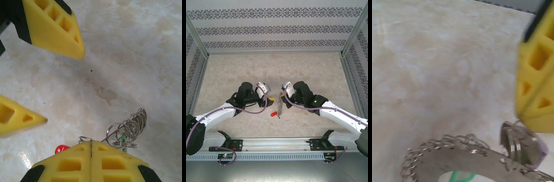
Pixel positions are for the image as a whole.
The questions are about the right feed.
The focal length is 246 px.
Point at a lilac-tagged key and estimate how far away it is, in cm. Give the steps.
Location: (523, 147)
Edges: (500, 130), (542, 160)
Size in pixels = sqrt((542 - 500)**2 + (160 - 130)**2) = 52 px
Physical size ~ 2.6 cm
Distance from the camera = focal length * physical size / size in pixels = 246 * 2.6 / 52 = 12.3 cm
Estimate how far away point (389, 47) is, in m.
0.447
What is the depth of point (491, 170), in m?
0.142
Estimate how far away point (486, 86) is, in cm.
38.5
